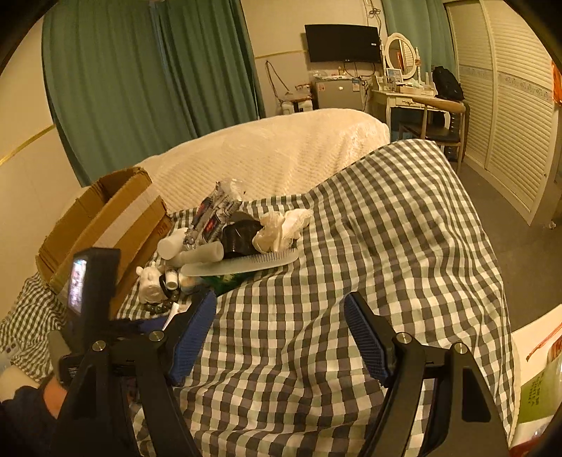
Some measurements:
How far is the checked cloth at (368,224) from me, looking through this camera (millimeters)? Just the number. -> 234
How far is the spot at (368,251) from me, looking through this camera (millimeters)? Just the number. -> 228
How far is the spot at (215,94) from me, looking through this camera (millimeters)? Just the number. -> 1858
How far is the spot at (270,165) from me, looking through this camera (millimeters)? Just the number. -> 458
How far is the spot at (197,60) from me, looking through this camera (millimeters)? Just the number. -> 1582
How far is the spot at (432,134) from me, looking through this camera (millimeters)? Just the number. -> 1248
